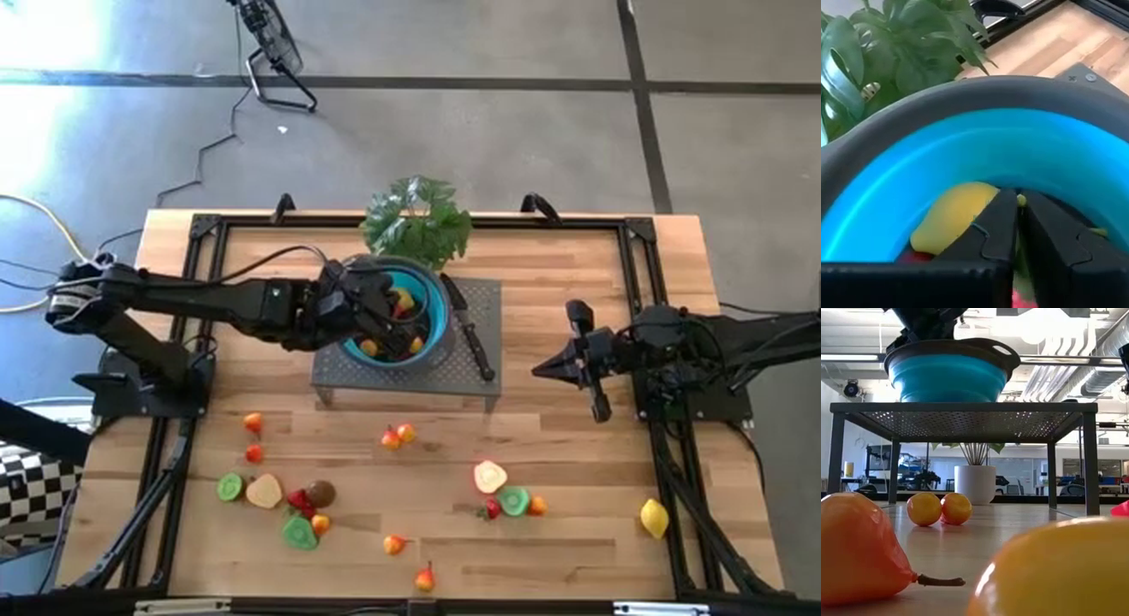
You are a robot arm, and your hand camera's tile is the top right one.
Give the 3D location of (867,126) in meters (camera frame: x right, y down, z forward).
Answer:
(-0.050, -0.013, 0.141)

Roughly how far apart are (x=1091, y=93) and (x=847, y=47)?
5.33 inches

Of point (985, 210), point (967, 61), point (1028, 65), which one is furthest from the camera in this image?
point (1028, 65)

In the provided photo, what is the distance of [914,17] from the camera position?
19.9 cm

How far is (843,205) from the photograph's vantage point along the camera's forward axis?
0.142 meters

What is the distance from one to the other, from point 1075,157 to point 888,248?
0.371ft

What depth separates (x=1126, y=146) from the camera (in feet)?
0.489

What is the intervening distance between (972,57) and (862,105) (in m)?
0.093

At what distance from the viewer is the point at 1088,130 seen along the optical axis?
15.8 centimetres

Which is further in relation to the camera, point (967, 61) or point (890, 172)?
point (967, 61)

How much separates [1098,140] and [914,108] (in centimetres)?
9.8

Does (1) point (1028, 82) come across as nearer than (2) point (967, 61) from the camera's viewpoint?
Yes

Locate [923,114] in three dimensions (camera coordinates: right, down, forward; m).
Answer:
(-0.026, -0.020, 0.153)

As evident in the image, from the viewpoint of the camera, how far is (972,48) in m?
0.222

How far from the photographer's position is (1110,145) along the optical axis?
0.154 meters

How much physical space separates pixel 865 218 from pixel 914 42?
0.384ft

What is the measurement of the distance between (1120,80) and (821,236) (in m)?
0.467

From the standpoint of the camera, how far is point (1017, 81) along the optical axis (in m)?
0.156

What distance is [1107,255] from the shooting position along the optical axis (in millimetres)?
59

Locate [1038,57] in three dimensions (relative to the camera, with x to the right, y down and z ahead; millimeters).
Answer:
(106, -161, 488)

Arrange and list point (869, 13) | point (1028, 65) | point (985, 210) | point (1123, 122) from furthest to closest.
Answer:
point (1028, 65) → point (869, 13) → point (1123, 122) → point (985, 210)

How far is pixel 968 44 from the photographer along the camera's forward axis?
0.217 m

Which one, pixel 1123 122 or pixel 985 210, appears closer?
pixel 985 210
